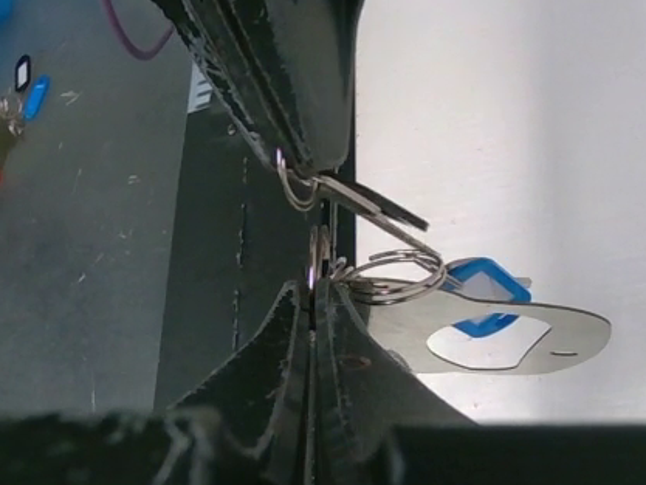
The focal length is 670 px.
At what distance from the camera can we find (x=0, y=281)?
1.949 ft

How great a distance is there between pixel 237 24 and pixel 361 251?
1.030 ft

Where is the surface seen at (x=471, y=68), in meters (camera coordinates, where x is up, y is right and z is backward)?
(0.108, 0.093, -0.413)

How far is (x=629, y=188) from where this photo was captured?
347 mm

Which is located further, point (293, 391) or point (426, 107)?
point (426, 107)

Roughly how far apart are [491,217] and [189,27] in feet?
0.970

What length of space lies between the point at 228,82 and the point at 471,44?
0.335 meters

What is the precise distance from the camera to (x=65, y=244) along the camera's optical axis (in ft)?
1.847

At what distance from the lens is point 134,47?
593 mm

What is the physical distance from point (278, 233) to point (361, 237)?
65 millimetres

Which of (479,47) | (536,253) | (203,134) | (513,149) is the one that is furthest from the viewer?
(203,134)

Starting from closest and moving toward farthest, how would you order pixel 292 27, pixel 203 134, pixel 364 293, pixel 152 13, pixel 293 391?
pixel 293 391, pixel 292 27, pixel 364 293, pixel 203 134, pixel 152 13

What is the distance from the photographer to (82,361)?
513 mm

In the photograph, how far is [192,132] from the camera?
0.522 metres

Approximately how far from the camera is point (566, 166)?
1.202ft

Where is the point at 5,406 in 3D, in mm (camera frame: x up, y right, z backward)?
(-133, -257, -543)

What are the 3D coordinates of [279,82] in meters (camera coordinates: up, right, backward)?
(0.028, -0.008, -0.115)

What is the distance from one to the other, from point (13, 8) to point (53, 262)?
337mm

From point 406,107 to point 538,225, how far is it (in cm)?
11.9

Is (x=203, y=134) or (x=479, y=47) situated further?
(x=203, y=134)

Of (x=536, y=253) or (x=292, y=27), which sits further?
(x=536, y=253)

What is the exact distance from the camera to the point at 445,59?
0.425 metres

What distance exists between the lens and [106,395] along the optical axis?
0.491 m
